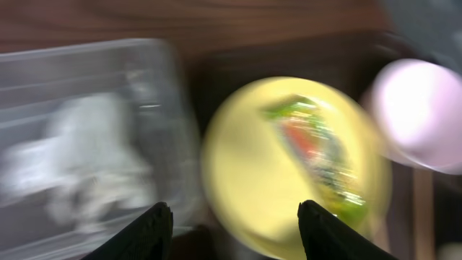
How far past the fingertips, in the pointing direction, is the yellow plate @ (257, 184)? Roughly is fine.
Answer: It's 12 centimeters.
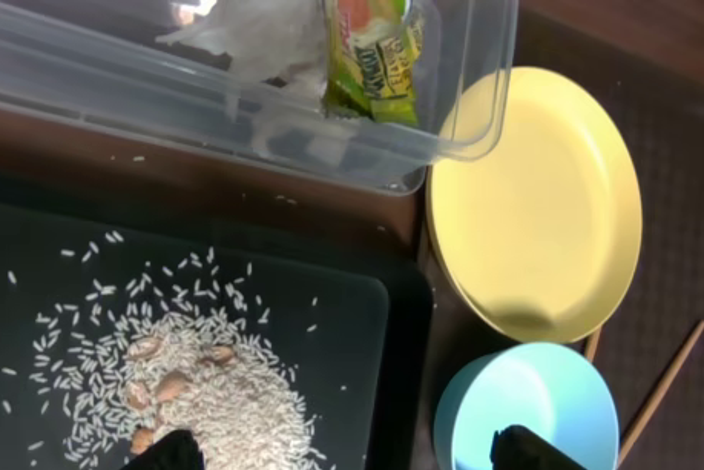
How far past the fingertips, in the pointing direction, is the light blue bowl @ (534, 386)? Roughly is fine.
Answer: It's 20 centimeters.
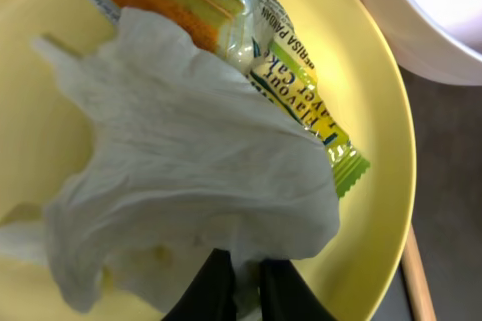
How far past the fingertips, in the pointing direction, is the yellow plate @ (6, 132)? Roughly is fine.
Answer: It's 4 centimeters.
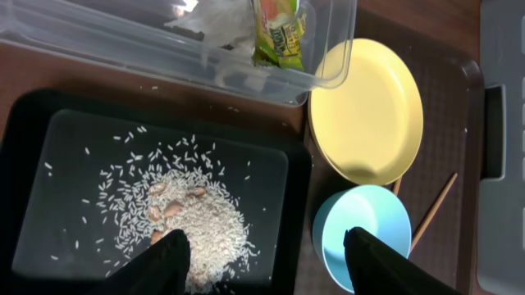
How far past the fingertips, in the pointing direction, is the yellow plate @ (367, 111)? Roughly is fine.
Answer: It's 27 centimeters.
